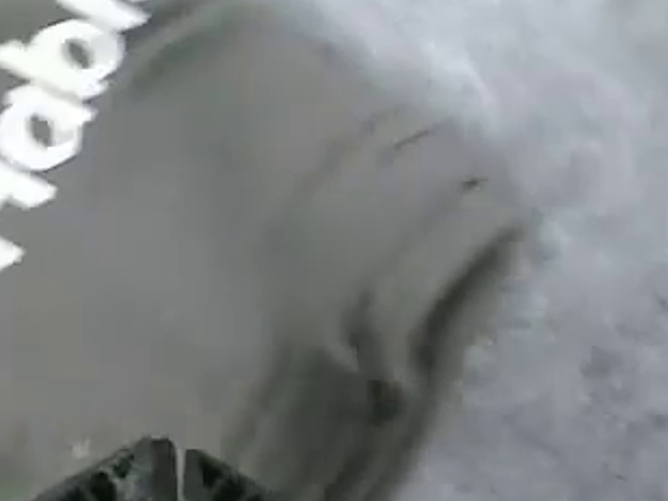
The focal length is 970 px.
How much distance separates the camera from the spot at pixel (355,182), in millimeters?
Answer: 203 mm.
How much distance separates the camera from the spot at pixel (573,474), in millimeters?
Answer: 214 mm.
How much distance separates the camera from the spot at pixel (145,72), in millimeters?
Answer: 195 mm.
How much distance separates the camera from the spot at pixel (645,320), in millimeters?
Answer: 219 mm.
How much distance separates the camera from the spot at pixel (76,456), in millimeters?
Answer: 180 mm.
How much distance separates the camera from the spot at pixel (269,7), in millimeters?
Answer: 202 mm.
